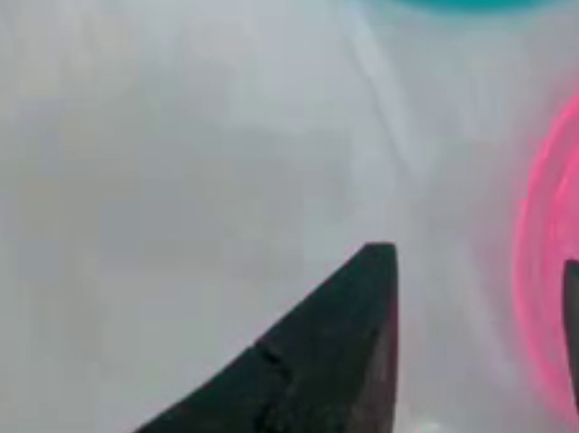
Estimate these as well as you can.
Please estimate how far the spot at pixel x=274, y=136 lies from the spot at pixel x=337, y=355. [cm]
18.7 cm
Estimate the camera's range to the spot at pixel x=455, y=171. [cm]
26.8 cm
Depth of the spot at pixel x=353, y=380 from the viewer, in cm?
7.1 cm
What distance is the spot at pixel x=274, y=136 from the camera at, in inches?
10.2 in
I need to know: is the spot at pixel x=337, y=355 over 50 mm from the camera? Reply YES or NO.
YES
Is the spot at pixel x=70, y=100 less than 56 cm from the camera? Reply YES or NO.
YES
